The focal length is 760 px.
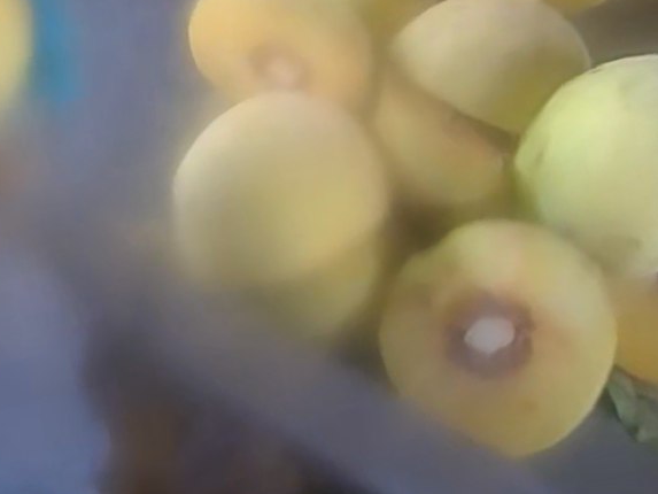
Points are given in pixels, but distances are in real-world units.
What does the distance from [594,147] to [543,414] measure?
7.7 cm

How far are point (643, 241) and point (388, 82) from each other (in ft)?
0.297

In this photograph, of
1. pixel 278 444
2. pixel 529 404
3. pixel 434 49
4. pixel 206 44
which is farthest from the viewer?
pixel 206 44

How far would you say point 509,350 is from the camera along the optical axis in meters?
0.233

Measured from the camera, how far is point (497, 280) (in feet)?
0.773

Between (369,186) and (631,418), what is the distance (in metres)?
0.117

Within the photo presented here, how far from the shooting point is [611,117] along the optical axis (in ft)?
0.730

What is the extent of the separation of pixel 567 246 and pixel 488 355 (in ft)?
0.129

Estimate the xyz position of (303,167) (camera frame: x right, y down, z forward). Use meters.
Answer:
(-0.008, -0.025, 0.243)

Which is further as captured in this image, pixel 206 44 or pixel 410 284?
pixel 206 44

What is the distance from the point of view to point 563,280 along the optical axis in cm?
23.1

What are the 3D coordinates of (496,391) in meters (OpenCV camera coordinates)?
(0.049, 0.043, 0.232)

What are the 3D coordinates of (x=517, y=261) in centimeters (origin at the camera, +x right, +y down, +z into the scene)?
(5.5, 0.4, 23.4)

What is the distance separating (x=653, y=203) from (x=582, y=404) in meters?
0.060

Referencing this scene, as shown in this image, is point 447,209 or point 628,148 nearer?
point 628,148

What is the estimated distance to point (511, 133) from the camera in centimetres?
25.1

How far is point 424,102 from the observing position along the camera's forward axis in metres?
0.249

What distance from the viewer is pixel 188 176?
0.800 feet

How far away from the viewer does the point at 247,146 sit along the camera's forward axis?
243 mm

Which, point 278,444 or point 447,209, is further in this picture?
point 447,209

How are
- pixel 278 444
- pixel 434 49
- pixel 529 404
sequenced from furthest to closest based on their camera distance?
pixel 434 49 > pixel 529 404 > pixel 278 444

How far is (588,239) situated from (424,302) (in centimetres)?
5.0

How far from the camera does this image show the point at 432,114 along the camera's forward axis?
0.815 feet
